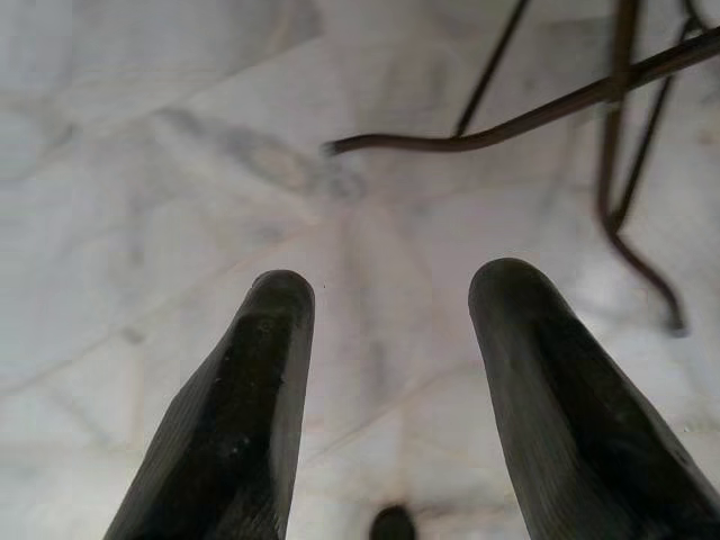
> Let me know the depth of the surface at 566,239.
Roughly 0.775 m.
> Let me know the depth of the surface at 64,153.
Roughly 0.771 m.
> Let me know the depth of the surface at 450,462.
Roughly 0.622 m.
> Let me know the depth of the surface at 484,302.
Roughly 0.098 m.
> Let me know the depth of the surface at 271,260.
Roughly 0.687 m.
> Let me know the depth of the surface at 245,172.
Roughly 0.746 m.
